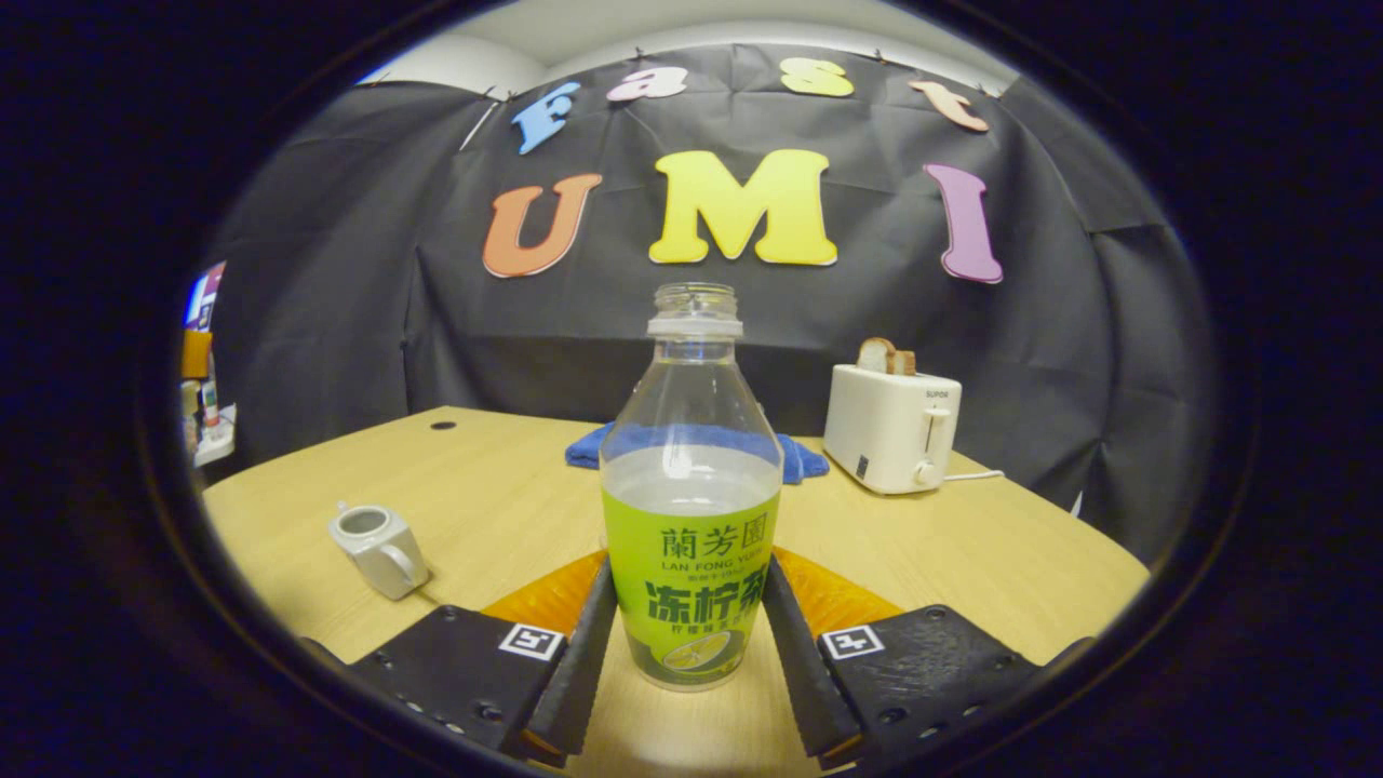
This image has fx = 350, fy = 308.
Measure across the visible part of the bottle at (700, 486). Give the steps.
Actual size ≈ 5.6 cm
Edge pixels: (602, 486), (780, 486)
Size in the image = 780 - 602 = 178 px
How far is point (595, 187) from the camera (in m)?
0.653
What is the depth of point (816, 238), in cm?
55.4
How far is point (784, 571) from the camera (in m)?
0.113
